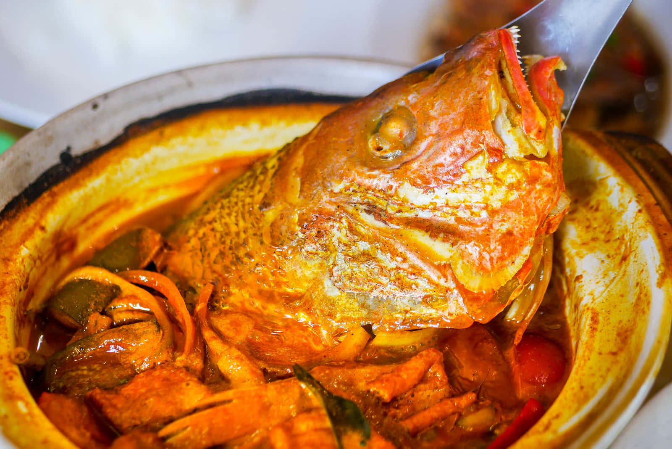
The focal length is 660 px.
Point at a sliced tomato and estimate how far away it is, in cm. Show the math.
Position in the image: (540, 360)
Opposite edges: (521, 339), (558, 380)
Size in the image = sqrt((558 - 521)**2 + (380 - 339)**2) = 55 px
Actual size ~ 2.7 cm
Distance = focal length * actual size / size in the image = 660 * 2.7 / 55 = 32.4 cm
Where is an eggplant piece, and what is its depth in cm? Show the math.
Position in the image: (106, 359)
Opposite edges: (44, 380), (164, 339)
Size in the image = sqrt((164 - 44)**2 + (380 - 339)**2) = 127 px
Actual size ~ 5.9 cm
Distance = focal length * actual size / size in the image = 660 * 5.9 / 127 = 30.7 cm
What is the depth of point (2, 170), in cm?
31.8
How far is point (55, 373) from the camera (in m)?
0.30
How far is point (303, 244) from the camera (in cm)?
31.4
